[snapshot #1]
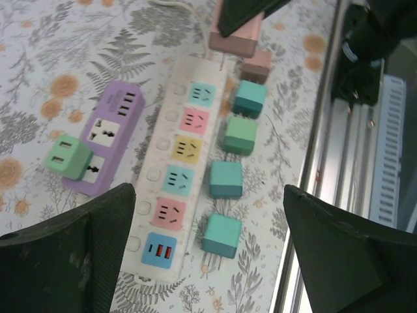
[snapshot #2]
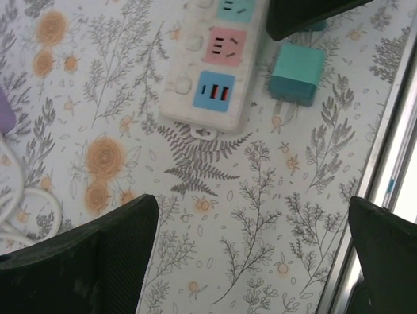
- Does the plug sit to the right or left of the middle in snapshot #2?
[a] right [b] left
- [a] right
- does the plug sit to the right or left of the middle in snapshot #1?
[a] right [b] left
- [b] left
